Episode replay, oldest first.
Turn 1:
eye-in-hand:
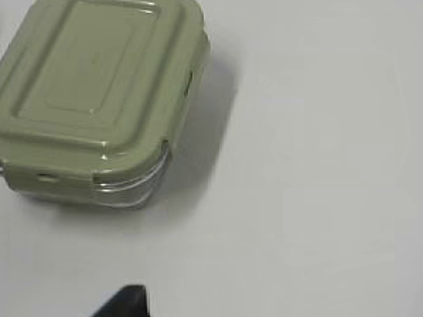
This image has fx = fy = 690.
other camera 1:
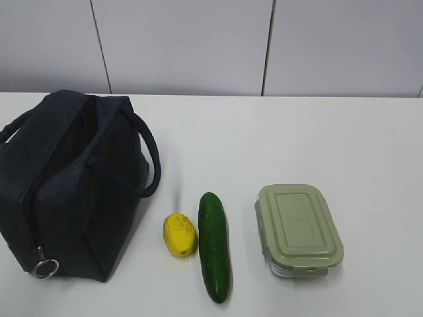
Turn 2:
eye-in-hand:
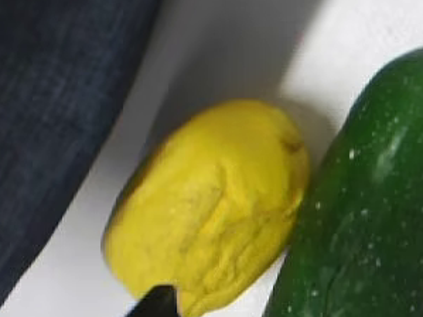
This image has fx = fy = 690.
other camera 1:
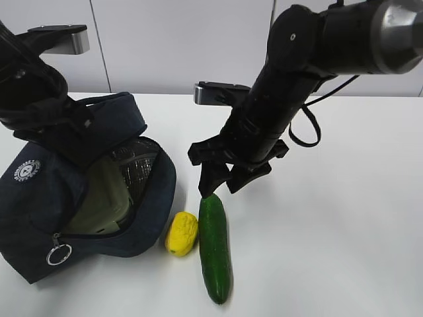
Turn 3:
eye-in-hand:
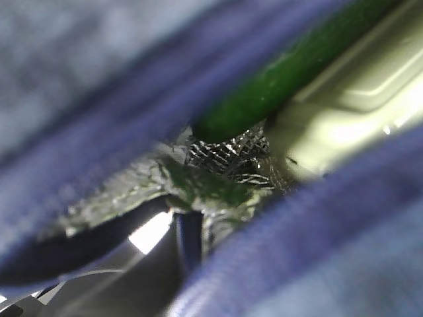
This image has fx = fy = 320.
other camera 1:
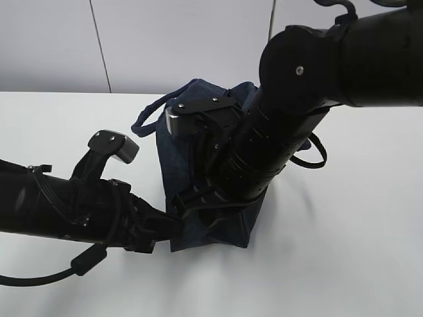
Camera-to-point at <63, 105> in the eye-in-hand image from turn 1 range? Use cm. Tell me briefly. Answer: 37.9 centimeters, roughly.
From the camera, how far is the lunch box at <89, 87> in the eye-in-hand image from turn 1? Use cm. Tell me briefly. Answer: Estimated at 38.5 centimeters.
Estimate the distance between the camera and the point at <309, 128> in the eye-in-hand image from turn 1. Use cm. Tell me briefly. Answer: 42.6 centimeters from the camera.
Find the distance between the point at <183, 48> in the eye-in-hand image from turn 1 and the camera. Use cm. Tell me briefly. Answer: Roughly 40.2 centimeters.
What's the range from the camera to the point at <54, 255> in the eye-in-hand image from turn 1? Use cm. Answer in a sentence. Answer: Its depth is about 39.2 centimeters.
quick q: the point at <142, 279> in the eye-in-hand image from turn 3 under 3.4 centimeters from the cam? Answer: no
